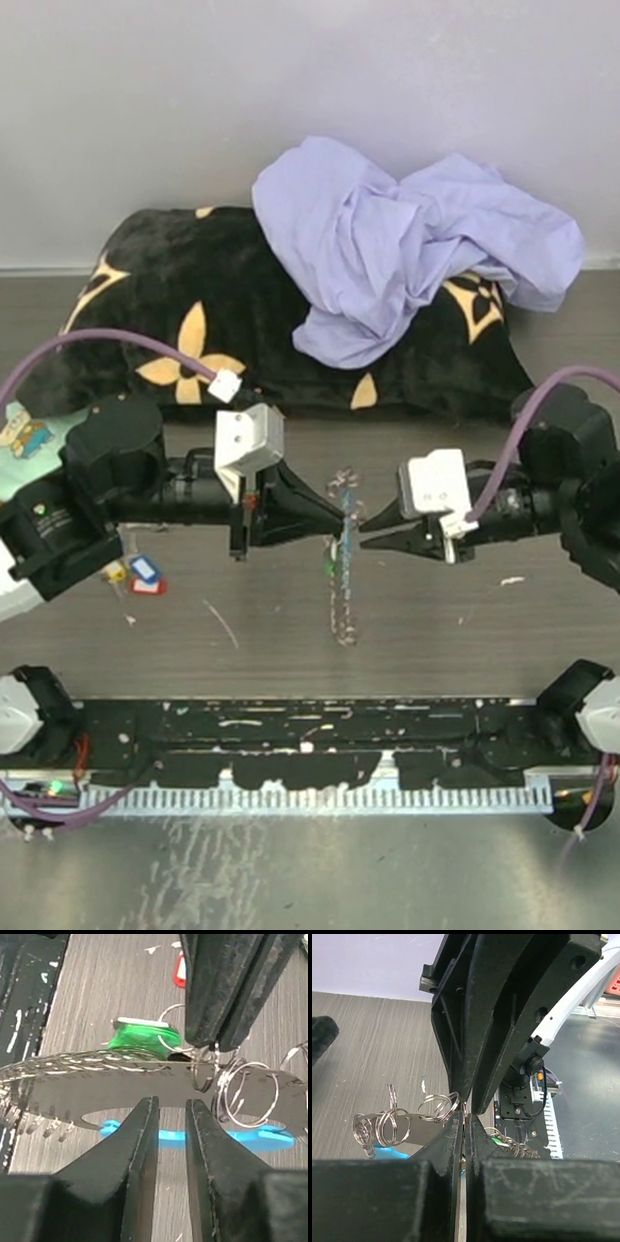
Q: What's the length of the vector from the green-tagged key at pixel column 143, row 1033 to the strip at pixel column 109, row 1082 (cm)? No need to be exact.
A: 3
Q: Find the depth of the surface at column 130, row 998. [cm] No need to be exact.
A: 49
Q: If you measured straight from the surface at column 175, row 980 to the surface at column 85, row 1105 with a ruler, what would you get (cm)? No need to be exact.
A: 36
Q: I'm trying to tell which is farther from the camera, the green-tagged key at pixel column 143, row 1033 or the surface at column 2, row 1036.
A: surface at column 2, row 1036
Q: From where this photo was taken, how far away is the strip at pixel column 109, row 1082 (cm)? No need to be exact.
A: 17
